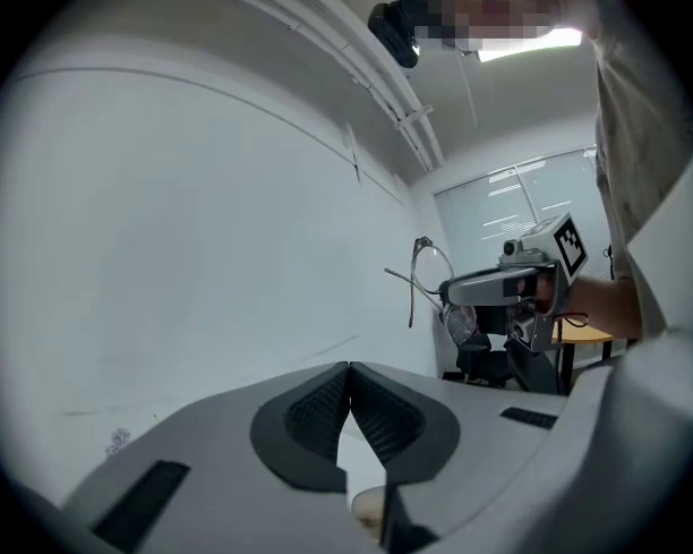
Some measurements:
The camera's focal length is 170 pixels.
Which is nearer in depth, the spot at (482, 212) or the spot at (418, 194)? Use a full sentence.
Depth-wise, of the spot at (482, 212) and the spot at (418, 194), the nearer is the spot at (482, 212).
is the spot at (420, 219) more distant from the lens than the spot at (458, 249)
yep
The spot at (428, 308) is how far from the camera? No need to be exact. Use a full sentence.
Relative to the camera, the spot at (428, 308) sits at a depth of 5 ft.
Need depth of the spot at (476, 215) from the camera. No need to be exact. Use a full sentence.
The depth of the spot at (476, 215) is 5 ft.
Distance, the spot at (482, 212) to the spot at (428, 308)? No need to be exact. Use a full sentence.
The vector from the spot at (482, 212) to the spot at (428, 308) has a length of 4 ft.
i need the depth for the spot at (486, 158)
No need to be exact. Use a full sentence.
Seen from the camera, the spot at (486, 158) lies at a depth of 5 ft.
